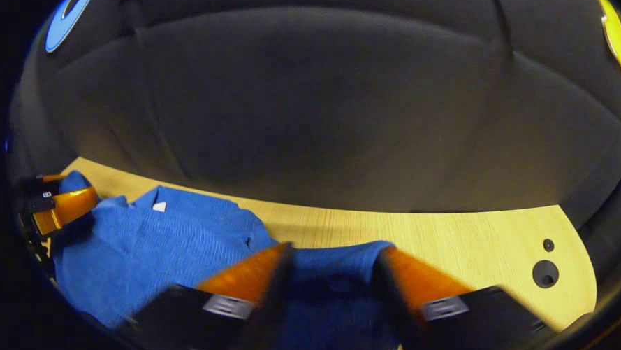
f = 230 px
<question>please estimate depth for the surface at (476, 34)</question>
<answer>I'd estimate 10.0 centimetres.</answer>
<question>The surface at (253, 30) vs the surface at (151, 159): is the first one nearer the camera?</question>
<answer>yep</answer>
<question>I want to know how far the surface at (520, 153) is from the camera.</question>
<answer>The surface at (520, 153) sits about 17.1 centimetres away.</answer>
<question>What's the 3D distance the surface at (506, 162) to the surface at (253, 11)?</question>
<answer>Estimated: 30.4 centimetres.</answer>
